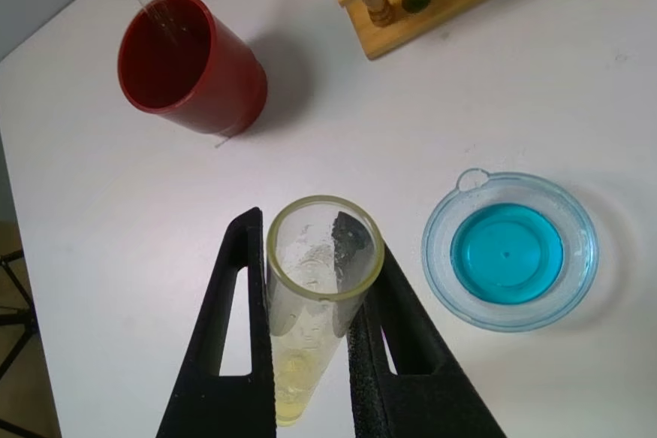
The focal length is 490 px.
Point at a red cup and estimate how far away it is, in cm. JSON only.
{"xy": [206, 73], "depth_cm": 30.4}
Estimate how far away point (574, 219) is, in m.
0.28
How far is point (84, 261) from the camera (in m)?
0.47
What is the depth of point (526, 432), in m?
0.29
